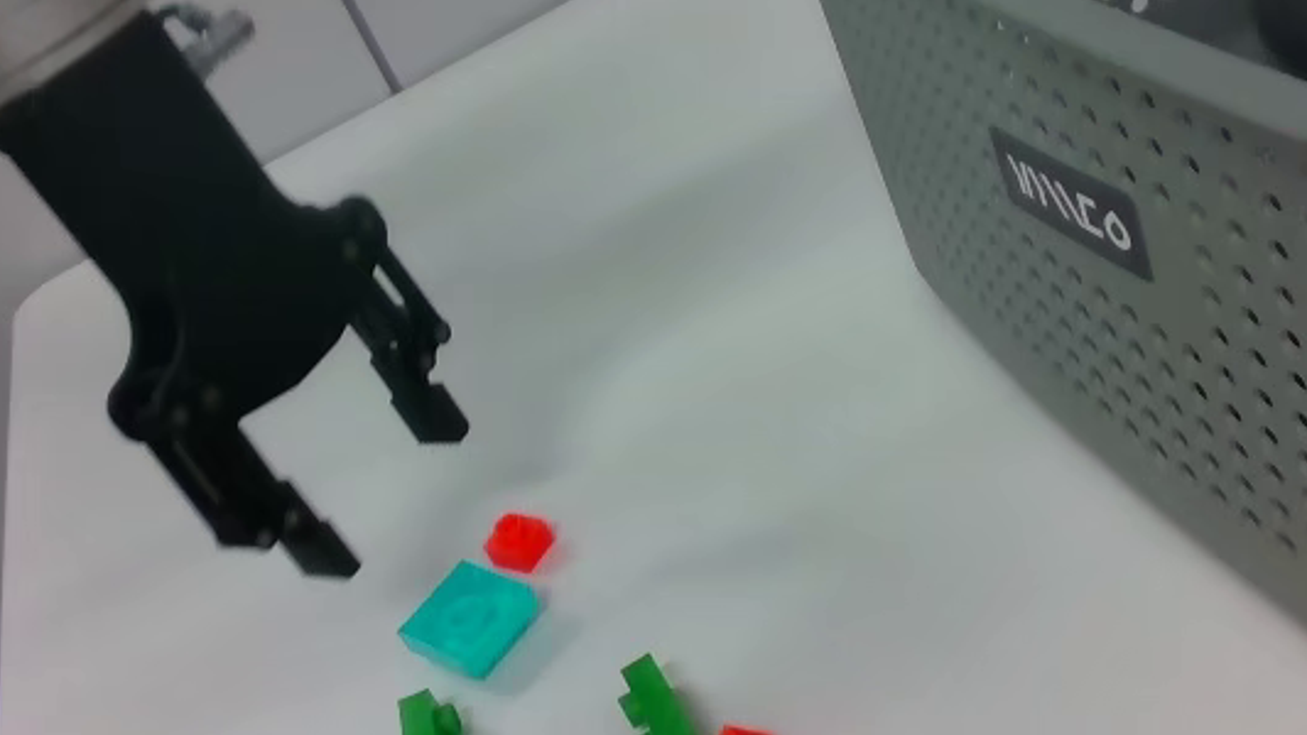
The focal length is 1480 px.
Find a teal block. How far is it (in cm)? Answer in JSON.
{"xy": [469, 621], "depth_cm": 43.5}
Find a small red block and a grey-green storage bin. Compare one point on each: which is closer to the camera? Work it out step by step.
Small red block: pixel (521, 540), depth ≈ 45.5 cm
Grey-green storage bin: pixel (1082, 145), depth ≈ 30.0 cm
Comparison: 30.0 < 45.5
Closer to the camera: grey-green storage bin
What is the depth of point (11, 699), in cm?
52.3
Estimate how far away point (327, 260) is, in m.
0.377
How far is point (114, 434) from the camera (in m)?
0.639
